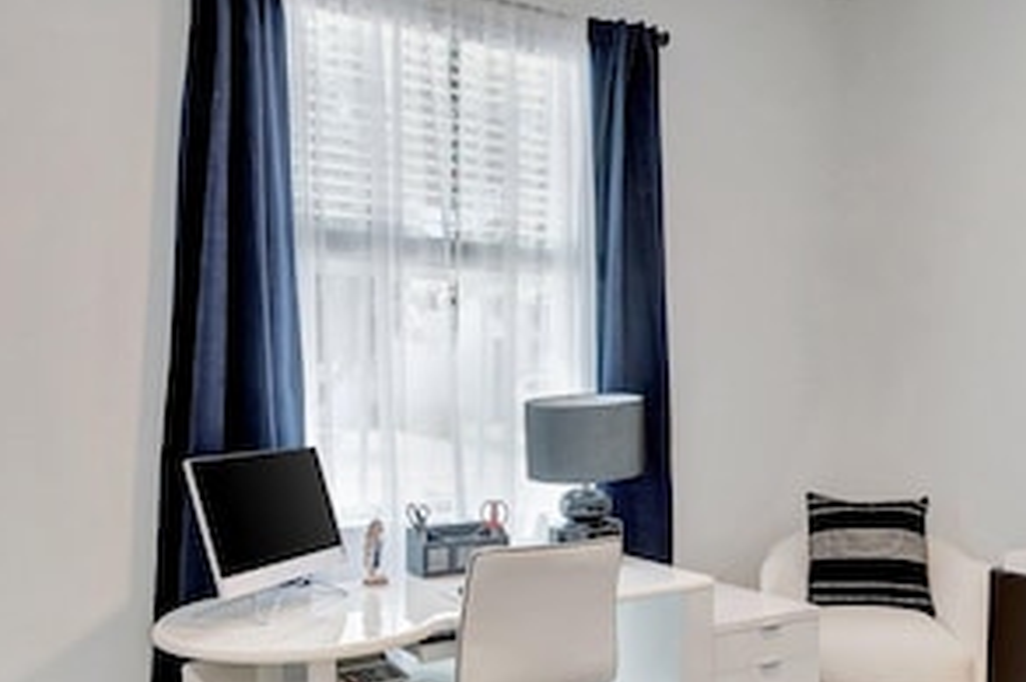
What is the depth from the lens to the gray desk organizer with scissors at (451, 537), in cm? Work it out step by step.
Opposite edges: (405, 539), (509, 539)
Real span parallel to the image plane ≈ 30.4 cm
Apparent span = 509 − 405 = 104 px
Focal length ≈ 1010 px
Distance = focal length × real span ÷ apparent span = 1010 × 30.4 ÷ 104 = 295.2 cm
